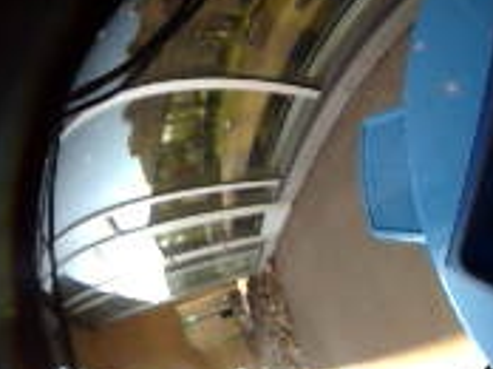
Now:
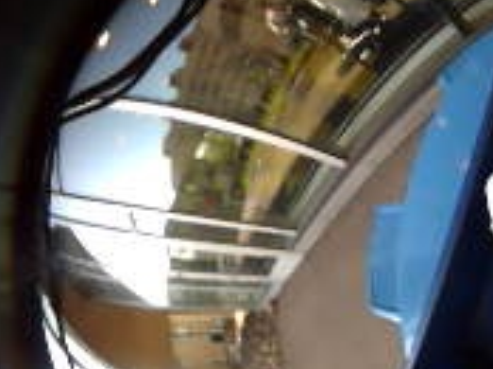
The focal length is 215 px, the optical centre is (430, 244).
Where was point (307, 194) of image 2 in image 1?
[283, 137]
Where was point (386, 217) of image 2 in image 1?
[376, 129]
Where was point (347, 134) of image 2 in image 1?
[316, 63]
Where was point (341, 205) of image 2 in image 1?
[321, 141]
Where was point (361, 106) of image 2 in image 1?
[327, 34]
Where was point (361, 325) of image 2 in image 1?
[363, 259]
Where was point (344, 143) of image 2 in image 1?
[314, 72]
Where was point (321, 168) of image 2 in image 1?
[294, 106]
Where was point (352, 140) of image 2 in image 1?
[323, 67]
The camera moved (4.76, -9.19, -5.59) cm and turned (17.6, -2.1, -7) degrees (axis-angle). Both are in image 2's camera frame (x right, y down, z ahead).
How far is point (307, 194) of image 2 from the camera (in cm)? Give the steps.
Match in image 1: (283, 137)
Lens distortion: too large to triangulate
Depth ~ 186.8 cm
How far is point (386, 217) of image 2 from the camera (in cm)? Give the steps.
Match in image 1: (376, 129)
Lens distortion: too large to triangulate
Depth ~ 88.8 cm
